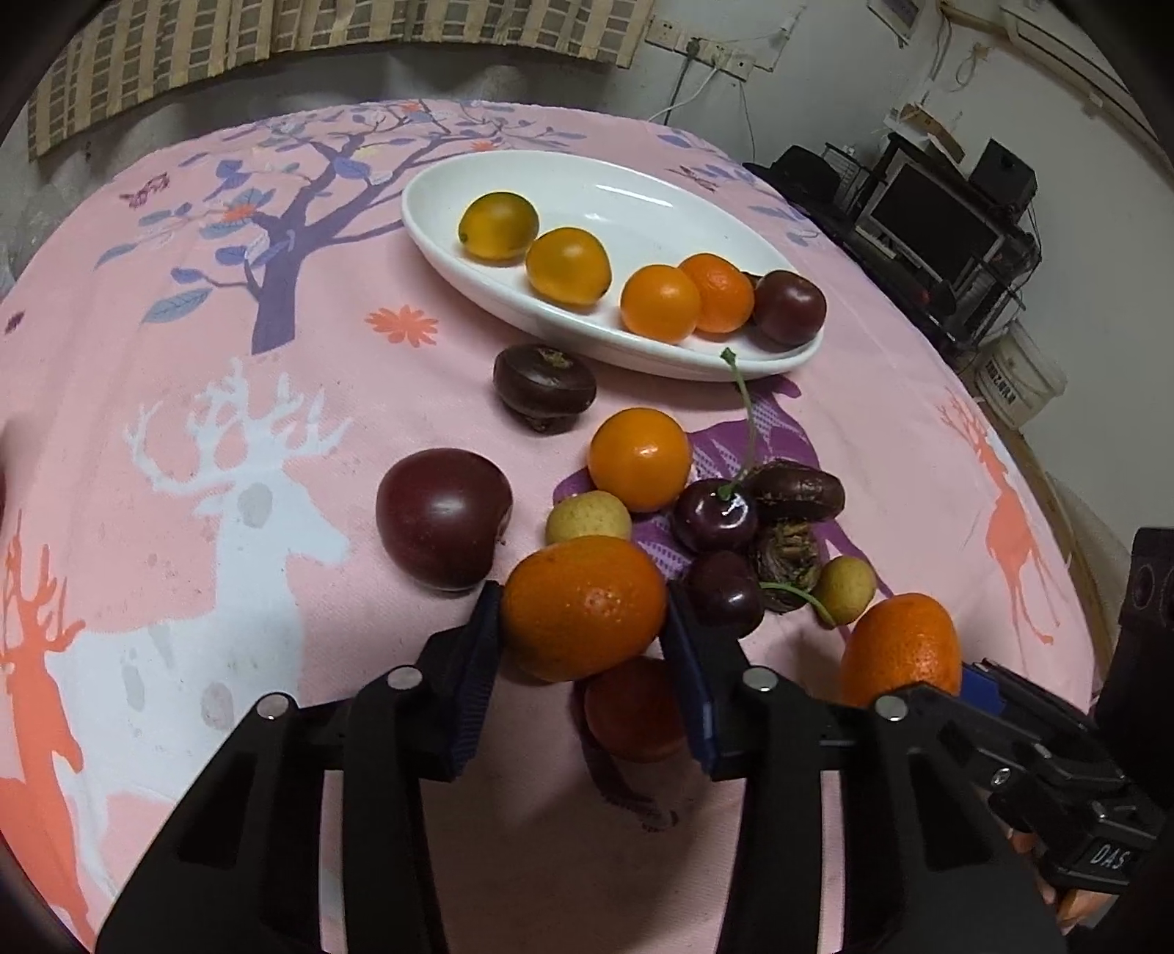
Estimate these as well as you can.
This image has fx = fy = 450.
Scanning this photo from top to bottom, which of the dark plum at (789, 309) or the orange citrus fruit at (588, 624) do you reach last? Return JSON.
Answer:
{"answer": "the orange citrus fruit"}
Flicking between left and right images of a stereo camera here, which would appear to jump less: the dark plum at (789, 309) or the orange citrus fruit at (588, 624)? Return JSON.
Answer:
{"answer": "the dark plum"}
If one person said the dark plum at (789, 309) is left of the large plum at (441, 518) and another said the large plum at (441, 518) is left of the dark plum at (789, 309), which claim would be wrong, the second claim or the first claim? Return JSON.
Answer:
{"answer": "the first claim"}
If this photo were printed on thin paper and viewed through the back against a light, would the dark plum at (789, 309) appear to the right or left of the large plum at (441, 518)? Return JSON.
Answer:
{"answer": "left"}
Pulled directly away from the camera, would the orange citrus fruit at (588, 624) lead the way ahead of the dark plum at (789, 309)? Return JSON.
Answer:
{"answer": "no"}
